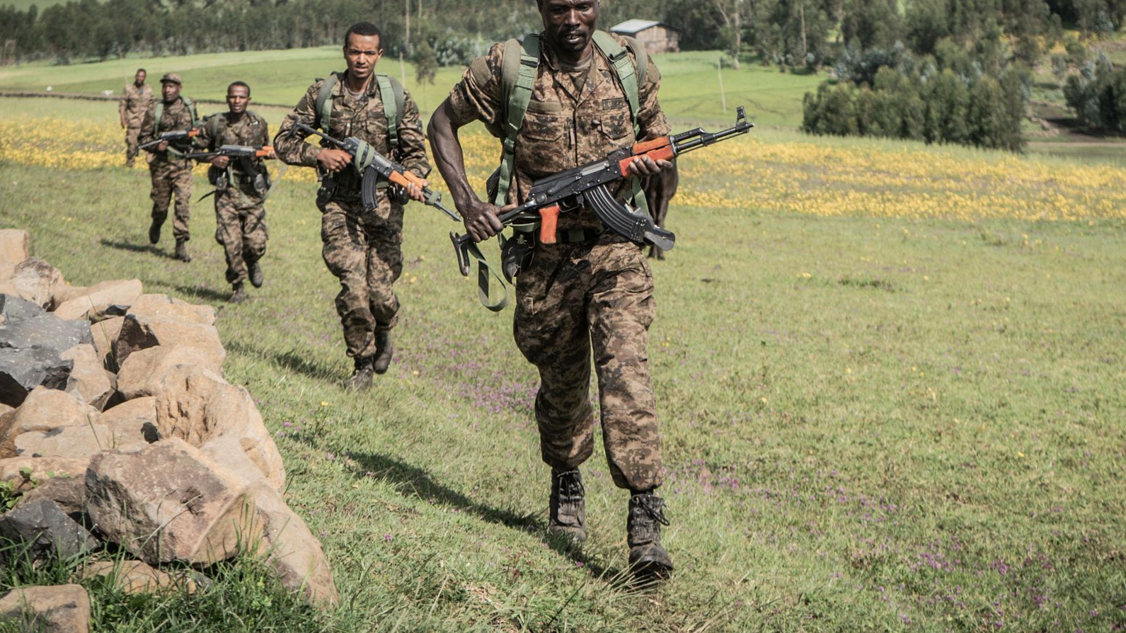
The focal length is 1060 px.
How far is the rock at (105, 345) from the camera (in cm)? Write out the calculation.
Edge pixels: (117, 316), (107, 369)
Real size ≈ 34.8 cm
Size in the image = √((117 − 107)² + (369 − 316)²) = 54 px
Depth = focal length × real size ÷ size in the image = 1060 × 34.8 ÷ 54 = 683.1 cm
